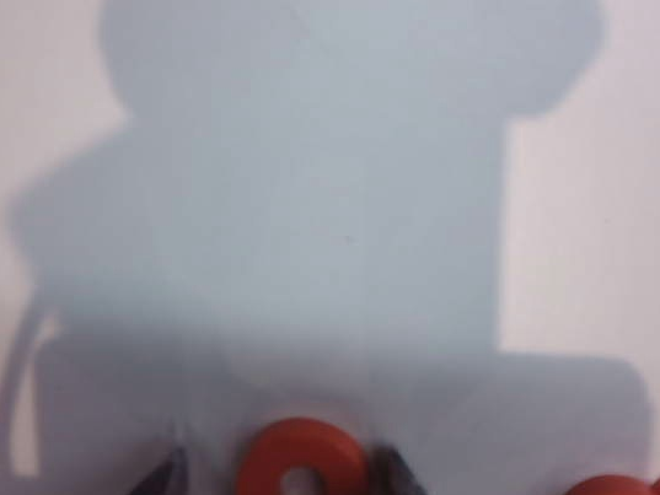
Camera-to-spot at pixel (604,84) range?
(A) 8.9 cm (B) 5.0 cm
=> A
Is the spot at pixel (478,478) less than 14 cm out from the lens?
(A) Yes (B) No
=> A
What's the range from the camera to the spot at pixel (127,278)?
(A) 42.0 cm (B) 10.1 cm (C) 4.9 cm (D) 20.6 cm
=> B
